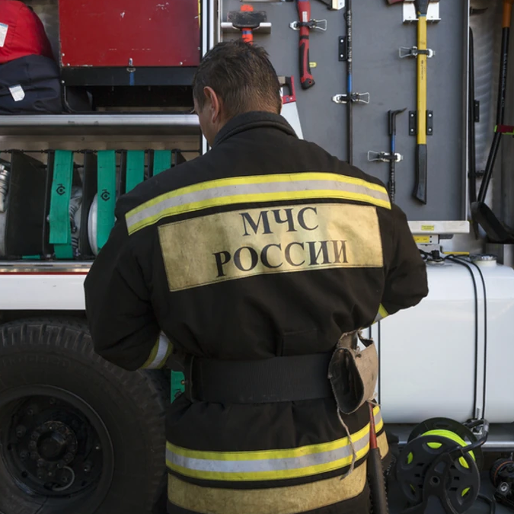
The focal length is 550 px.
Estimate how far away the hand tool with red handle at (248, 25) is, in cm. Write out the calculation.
Edges: (261, 10), (244, 42)
Actual size ≈ 19.2 cm
Apparent size = √((261 − 244)² + (42 − 10)²) = 36 px
Depth = focal length × actual size / apparent size = 550 × 19.2 / 36 = 293.3 cm
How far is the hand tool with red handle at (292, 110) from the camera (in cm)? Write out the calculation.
Edges: (290, 76), (300, 138)
Actual size ≈ 34.3 cm
Apparent size = √((300 − 290)² + (138 − 76)²) = 63 px
Depth = focal length × actual size / apparent size = 550 × 34.3 / 63 = 299.4 cm
